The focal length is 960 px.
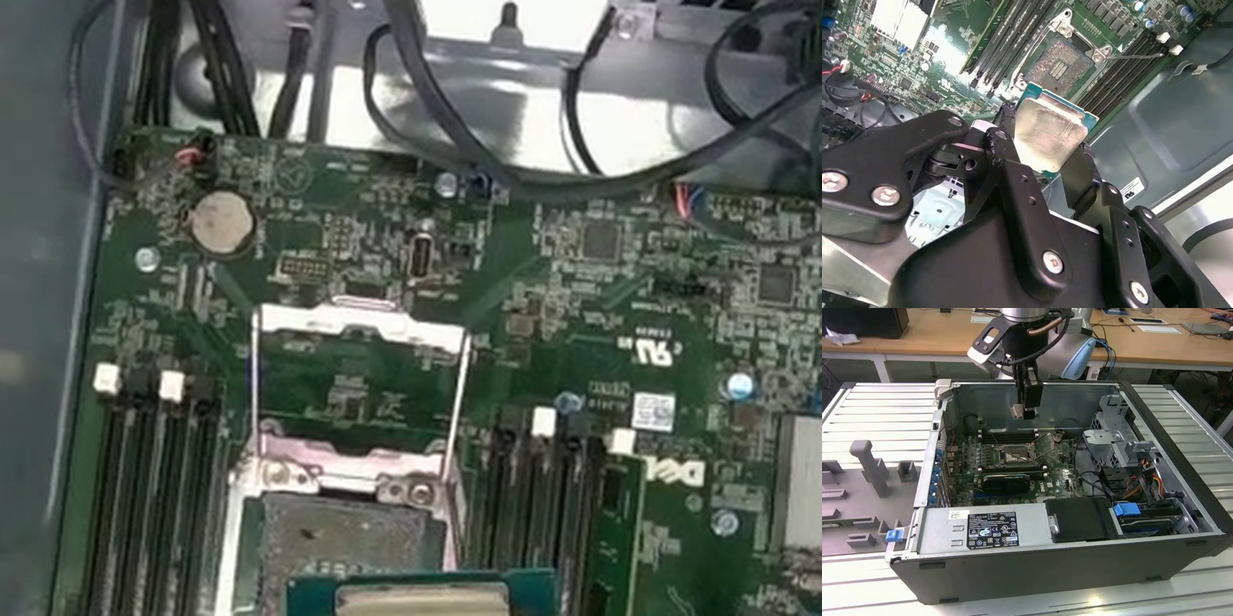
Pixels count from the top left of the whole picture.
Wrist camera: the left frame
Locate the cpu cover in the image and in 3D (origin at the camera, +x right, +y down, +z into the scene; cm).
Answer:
(360,366), at (-1.7, 1.9, 30.9)

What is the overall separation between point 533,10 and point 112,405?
174 millimetres

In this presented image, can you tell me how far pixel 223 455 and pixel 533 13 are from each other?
0.541 ft

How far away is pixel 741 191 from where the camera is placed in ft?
1.043

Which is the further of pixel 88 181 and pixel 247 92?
pixel 247 92

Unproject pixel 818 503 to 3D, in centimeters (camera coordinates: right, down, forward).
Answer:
(12.6, 6.1, 29.8)

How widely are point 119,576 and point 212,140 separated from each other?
0.465 feet

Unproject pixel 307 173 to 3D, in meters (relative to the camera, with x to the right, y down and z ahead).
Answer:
(-0.034, -0.044, 0.314)

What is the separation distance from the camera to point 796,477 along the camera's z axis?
0.298 metres

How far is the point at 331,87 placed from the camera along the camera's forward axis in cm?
33.1

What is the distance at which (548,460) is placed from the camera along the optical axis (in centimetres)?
30.2

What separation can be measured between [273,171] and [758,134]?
0.153 meters

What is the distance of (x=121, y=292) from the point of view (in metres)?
0.309

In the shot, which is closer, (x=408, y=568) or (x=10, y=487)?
(x=10, y=487)

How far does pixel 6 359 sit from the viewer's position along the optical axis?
250 mm

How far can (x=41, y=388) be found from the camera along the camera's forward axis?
27.9cm

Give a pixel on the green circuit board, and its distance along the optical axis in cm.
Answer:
(693,290), 30.7 cm

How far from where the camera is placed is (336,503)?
30.1 centimetres
